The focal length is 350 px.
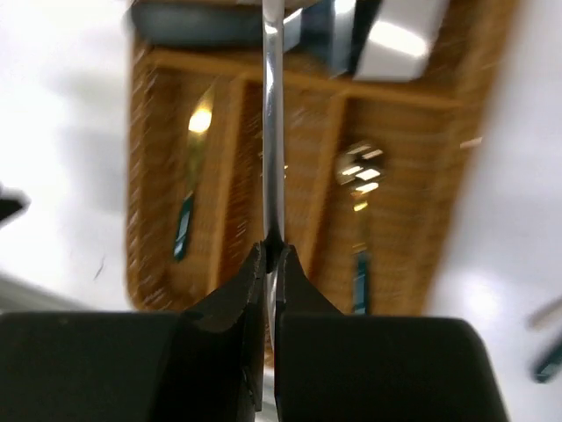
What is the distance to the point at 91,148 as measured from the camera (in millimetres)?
411

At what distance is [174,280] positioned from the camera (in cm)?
39.9

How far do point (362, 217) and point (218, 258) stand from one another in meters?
0.15

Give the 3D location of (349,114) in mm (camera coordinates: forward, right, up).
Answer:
(307, 54, 83)

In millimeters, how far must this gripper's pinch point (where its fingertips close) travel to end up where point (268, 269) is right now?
33

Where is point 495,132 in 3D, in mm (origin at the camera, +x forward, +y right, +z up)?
(285, 173, 64)

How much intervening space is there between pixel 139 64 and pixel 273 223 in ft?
0.81

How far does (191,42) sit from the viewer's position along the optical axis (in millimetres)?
286

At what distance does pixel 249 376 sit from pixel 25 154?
1.706 ft

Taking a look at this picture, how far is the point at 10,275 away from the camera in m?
0.52

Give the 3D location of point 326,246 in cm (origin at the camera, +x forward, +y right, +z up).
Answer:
(34.5, 3.7, -3.8)

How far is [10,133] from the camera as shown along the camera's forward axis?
1.460 feet

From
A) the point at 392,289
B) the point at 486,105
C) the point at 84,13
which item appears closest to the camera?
the point at 486,105

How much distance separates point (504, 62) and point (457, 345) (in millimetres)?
313

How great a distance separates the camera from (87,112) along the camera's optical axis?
40.0 cm

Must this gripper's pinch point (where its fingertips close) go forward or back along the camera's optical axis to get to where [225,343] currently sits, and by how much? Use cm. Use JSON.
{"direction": "back", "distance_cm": 10.3}

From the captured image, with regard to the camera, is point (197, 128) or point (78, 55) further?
point (78, 55)

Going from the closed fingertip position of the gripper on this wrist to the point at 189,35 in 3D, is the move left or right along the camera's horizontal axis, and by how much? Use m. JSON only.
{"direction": "left", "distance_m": 0.077}

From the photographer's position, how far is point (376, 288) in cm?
34.1

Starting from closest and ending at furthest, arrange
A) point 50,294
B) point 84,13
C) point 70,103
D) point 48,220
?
point 84,13
point 70,103
point 48,220
point 50,294

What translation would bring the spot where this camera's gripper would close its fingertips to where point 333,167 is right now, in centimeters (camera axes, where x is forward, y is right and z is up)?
(17.5, 4.7, 5.7)

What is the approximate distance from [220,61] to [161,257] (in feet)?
0.71

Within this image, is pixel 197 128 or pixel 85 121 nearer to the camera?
pixel 197 128

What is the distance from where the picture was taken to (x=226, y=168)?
33.9 centimetres

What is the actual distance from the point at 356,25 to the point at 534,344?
329 millimetres

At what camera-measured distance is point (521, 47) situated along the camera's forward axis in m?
0.27

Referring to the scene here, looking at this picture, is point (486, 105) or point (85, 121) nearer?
point (486, 105)
